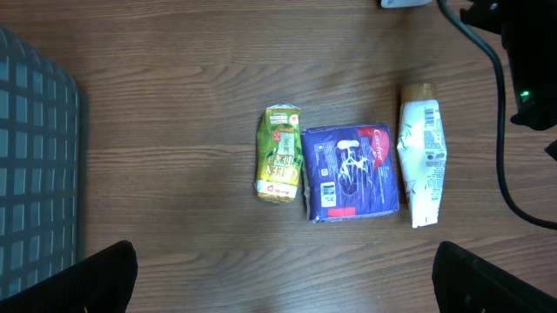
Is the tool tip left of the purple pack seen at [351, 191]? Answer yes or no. yes
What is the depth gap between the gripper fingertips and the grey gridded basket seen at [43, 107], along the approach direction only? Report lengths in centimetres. 23.4 cm
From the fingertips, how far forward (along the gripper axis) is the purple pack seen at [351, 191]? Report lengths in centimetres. 24.7 cm
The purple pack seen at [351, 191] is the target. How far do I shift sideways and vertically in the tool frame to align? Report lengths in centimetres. right: 9.5 cm, down: 13.4 cm
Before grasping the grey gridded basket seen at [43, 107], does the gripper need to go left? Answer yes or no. yes
